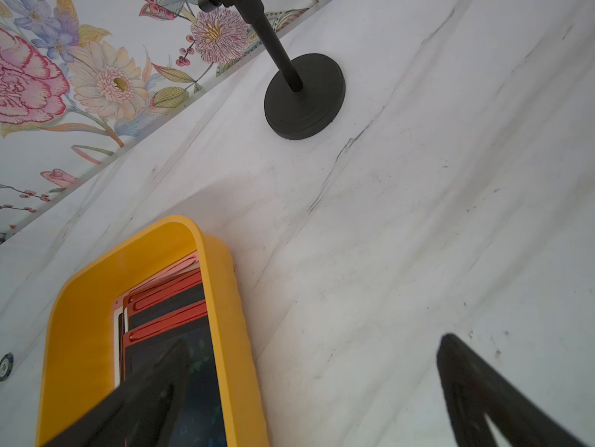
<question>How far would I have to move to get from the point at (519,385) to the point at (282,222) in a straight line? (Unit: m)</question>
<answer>My estimate is 0.247 m.</answer>
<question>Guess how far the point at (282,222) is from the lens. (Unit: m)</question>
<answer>Depth: 0.300 m.</answer>
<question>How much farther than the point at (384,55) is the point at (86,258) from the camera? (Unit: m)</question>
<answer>Something like 0.155 m.</answer>
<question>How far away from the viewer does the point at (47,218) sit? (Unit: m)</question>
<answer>The point at (47,218) sits about 0.549 m away.</answer>
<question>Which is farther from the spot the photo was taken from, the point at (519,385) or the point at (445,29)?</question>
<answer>the point at (445,29)</answer>
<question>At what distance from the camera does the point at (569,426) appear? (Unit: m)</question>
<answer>Roughly 0.167 m.</answer>
